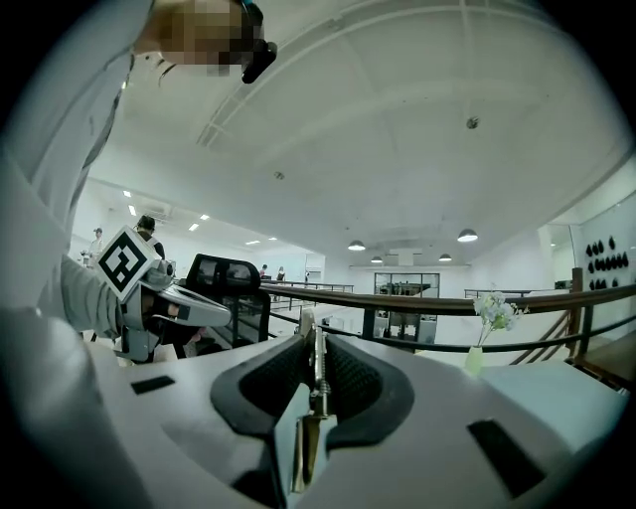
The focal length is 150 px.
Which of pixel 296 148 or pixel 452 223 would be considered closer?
pixel 296 148

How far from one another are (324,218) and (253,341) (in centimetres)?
420.2

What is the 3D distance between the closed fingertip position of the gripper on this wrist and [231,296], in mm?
705

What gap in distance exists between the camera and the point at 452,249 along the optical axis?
4634 mm

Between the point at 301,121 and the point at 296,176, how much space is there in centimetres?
118.2

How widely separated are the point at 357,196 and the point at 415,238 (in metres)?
3.201

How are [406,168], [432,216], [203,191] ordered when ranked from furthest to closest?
[432,216] > [406,168] > [203,191]

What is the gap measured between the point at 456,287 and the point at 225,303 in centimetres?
710.6

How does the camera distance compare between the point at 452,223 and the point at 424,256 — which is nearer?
the point at 452,223

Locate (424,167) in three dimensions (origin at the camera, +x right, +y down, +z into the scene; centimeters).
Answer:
(219.0, -190.4, 241.1)

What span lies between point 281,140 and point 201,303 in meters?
2.985

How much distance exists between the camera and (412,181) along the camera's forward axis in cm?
282.6

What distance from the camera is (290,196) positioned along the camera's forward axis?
3543mm

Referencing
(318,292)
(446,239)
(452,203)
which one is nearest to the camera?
(318,292)

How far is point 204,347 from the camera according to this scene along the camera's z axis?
47.7 cm

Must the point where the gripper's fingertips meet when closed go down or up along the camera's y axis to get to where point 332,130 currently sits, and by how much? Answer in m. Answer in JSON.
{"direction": "up", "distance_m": 2.180}

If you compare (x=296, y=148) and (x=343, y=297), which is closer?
(x=343, y=297)

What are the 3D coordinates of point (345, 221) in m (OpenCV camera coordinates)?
(0.864, -1.232, 4.604)

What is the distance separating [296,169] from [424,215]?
3747 mm

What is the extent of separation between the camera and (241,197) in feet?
9.119

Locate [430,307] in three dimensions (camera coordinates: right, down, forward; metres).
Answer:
(0.503, 0.211, 0.563)

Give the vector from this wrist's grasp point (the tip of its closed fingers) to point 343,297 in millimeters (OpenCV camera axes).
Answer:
(148, 155, 710)

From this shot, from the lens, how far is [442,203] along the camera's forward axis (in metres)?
3.149

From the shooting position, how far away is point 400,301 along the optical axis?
2.134ft

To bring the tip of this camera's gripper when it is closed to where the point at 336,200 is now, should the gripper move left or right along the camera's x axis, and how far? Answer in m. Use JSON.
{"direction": "right", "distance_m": 0.483}

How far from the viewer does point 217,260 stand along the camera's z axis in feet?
2.130

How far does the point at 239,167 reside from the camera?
2.568 metres
